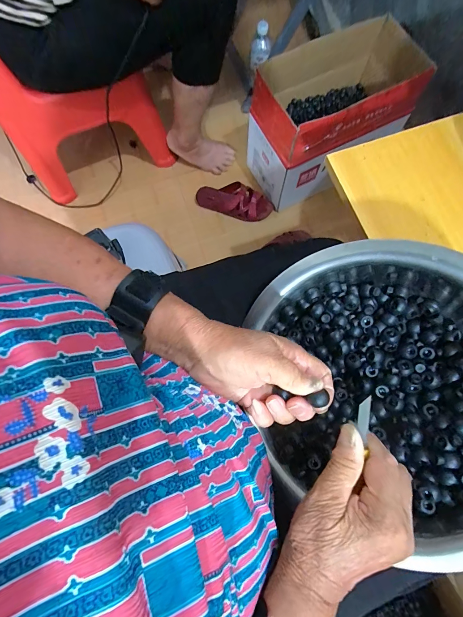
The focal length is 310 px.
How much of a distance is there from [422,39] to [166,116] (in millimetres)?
839

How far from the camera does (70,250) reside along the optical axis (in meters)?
0.256

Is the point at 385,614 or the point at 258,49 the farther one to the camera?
the point at 258,49

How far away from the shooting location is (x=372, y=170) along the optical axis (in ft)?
1.343

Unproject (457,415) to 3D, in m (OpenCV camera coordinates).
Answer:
(0.213, 0.101, 0.289)

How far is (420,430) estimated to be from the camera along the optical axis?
0.306 metres

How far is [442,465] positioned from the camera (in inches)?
11.13

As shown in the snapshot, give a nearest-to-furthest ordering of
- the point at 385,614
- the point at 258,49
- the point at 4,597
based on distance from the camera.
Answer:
the point at 4,597 < the point at 385,614 < the point at 258,49

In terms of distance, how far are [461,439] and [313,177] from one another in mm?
764

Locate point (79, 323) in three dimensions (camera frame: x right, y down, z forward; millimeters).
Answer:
(-87, 9, 175)

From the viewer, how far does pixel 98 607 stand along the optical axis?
12.0cm

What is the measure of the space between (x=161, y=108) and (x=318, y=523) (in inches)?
52.11

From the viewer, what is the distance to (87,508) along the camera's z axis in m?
0.131

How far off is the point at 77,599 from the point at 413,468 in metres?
0.298

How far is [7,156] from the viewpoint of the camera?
1.100 metres

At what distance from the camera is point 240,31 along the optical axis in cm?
117.2

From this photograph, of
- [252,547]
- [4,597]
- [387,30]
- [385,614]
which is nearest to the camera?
[4,597]

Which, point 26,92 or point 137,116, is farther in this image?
point 137,116

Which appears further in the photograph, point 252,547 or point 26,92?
point 26,92

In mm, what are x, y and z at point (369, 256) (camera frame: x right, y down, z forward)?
(136, -52, 304)

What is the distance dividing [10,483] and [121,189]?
98.6cm

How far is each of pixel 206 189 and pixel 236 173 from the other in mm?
138

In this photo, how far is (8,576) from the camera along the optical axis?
0.113 meters
